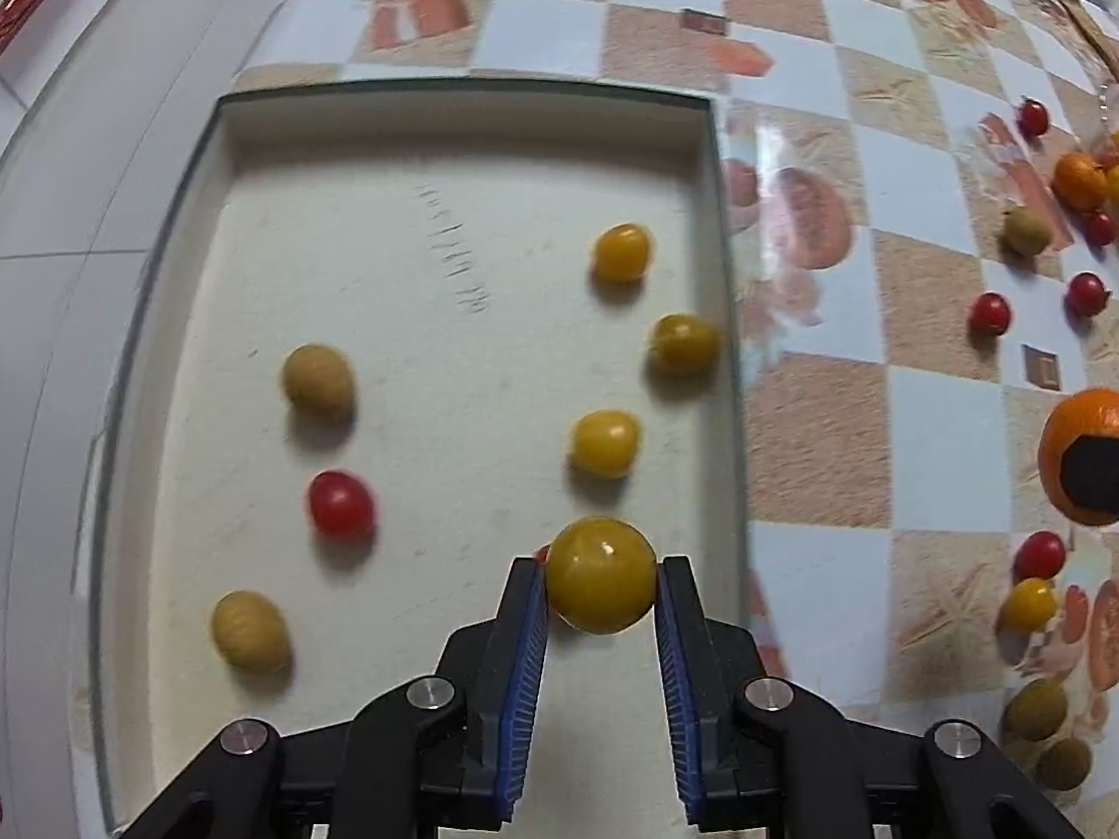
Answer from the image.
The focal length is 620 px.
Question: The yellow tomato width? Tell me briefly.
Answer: Around 2.1cm across.

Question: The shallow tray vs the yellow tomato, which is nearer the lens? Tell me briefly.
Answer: Should be the yellow tomato.

